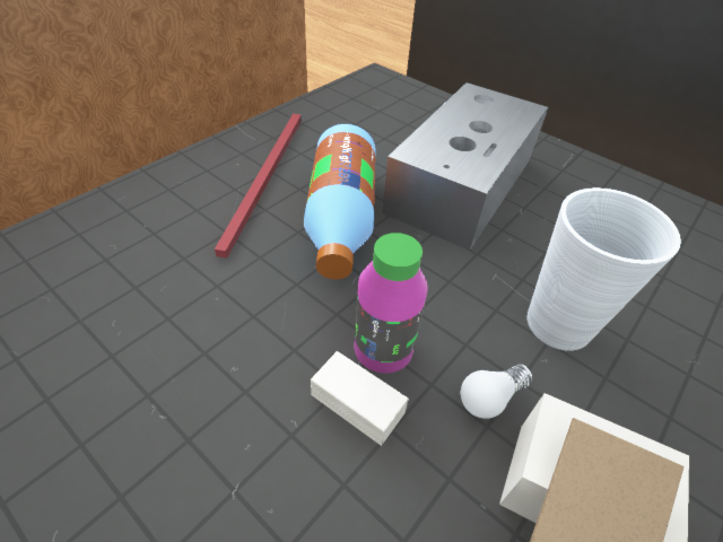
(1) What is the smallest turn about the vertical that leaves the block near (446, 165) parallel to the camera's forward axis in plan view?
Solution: Around 29°.
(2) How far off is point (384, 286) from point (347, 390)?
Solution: Around 78mm.
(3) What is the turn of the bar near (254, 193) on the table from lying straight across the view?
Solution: Around 80°.
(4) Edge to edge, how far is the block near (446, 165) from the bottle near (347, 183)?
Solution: Around 10mm.
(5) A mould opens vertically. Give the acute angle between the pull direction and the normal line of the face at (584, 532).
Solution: Around 27°.
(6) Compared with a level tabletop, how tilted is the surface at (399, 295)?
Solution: Around 64°.
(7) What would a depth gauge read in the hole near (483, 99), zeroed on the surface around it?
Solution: Around 5mm.
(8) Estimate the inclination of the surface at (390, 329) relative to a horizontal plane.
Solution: Around 90°.
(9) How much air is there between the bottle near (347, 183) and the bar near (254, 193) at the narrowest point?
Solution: Around 51mm.
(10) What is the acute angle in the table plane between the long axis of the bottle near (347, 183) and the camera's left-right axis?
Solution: Around 88°.
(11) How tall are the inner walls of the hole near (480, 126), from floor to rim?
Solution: Around 9mm.
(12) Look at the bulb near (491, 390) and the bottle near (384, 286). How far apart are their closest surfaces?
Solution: Around 43mm.
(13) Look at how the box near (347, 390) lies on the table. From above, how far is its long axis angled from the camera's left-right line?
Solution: Around 36°.
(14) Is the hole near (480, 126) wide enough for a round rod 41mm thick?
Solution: No.
